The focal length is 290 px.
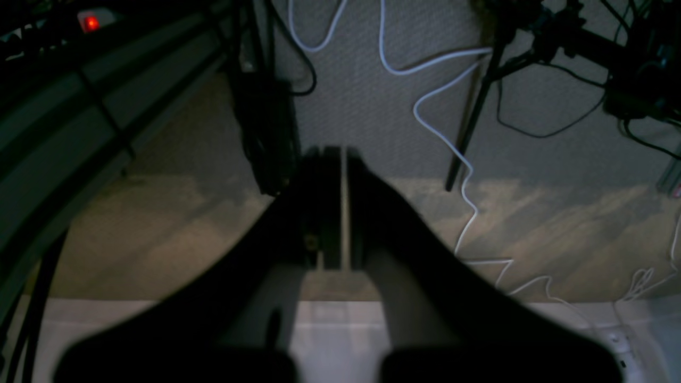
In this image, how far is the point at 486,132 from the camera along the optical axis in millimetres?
709

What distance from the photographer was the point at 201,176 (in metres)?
0.738

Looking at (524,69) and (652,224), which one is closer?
(524,69)

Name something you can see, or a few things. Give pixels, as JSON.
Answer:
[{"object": "white cable", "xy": [440, 135]}]

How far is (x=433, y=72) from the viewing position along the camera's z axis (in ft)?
2.031

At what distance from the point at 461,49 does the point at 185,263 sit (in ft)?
3.149

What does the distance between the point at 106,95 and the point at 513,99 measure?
741mm

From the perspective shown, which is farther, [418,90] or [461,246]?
[461,246]

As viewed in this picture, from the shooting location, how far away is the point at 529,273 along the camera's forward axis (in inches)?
42.99

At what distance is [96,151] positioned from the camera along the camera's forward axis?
0.588 feet

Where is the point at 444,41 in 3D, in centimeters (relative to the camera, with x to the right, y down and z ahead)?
(20.8, -30.2, 58.5)

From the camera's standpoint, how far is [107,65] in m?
0.191

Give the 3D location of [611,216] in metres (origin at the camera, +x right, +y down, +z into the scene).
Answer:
(0.875, 0.079, 0.934)

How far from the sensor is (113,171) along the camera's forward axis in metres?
0.192

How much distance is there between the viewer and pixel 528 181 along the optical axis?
32.24 inches

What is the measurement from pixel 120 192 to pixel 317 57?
0.612 m

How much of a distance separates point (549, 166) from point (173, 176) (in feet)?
3.267
